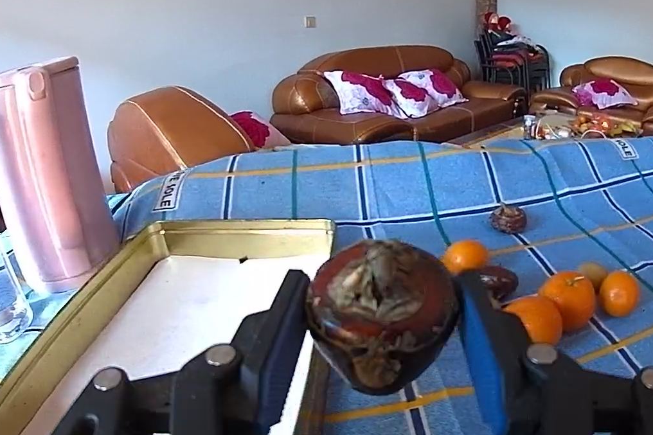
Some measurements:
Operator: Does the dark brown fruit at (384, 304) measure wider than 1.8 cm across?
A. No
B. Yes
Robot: B
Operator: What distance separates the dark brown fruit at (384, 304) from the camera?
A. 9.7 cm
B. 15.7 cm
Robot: A
